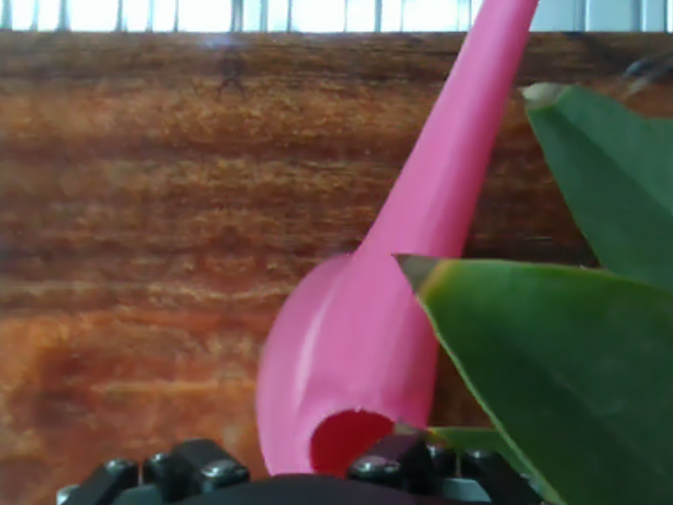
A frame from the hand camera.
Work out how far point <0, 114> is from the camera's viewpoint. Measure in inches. Point <0, 114> lies at roughly 21.3 inches from the camera.
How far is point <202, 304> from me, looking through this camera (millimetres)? The depth of point <202, 304> is 544 millimetres.
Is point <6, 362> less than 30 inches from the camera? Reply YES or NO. YES.
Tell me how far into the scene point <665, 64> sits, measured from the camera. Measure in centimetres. Point <665, 64> appears at a camera distance of 55.9 centimetres.
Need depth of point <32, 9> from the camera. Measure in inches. Point <32, 9> sits 21.4 inches from the camera.
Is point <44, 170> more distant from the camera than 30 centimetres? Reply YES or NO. YES.
